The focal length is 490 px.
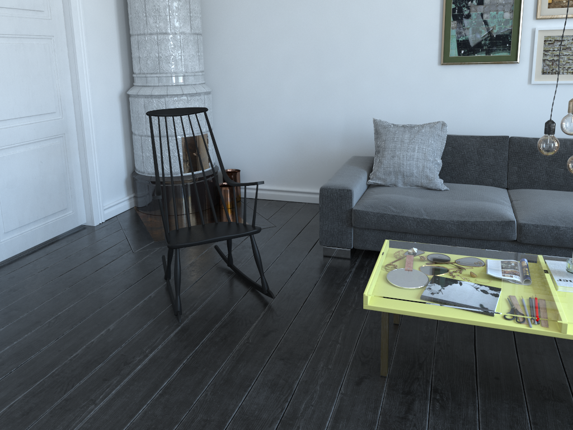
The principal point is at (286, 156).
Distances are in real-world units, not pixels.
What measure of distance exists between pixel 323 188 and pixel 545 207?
1.34m

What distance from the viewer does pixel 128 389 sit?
2.01m

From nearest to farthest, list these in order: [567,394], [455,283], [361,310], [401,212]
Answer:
[567,394] → [361,310] → [401,212] → [455,283]

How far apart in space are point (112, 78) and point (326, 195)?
217 cm

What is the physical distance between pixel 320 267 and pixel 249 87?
196cm

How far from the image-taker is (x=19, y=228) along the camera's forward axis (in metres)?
3.39

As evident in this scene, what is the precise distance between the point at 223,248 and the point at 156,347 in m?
1.20

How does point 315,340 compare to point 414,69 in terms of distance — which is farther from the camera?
point 414,69

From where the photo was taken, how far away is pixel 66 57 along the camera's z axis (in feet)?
12.2

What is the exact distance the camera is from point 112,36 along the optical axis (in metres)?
4.11

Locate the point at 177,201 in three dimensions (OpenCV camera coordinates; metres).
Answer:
(-0.93, 0.38, 4.17)

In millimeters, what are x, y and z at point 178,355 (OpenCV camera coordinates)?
(-487, 902, 2228)

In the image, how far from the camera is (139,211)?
4308 millimetres

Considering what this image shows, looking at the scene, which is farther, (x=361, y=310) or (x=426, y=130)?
(x=426, y=130)

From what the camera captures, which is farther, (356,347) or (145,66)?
(145,66)

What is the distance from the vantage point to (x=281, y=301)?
8.85 ft

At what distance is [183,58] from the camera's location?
406 cm

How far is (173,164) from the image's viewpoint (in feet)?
13.5

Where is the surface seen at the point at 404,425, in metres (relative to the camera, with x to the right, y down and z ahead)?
(0.42, 0.97, 1.78)

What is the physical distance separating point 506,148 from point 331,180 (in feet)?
4.21

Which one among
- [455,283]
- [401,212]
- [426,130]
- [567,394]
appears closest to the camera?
[567,394]

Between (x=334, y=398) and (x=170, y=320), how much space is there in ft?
3.24

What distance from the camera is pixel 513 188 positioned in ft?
11.4
